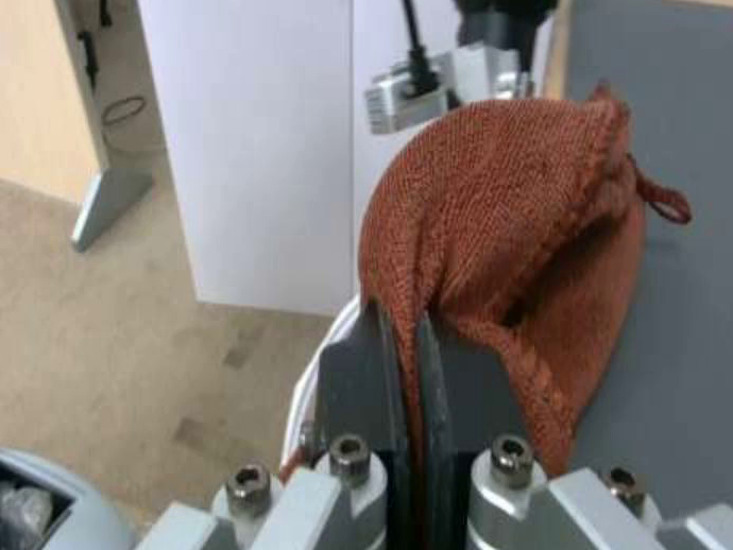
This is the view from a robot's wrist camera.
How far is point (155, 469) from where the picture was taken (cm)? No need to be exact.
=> Approximately 101 cm.
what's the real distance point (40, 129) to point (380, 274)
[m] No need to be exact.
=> Close to 1.63 m.
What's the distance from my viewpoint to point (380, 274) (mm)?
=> It's roughly 133 mm from the lens.
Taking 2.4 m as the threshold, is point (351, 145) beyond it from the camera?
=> nope
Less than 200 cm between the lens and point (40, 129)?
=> yep
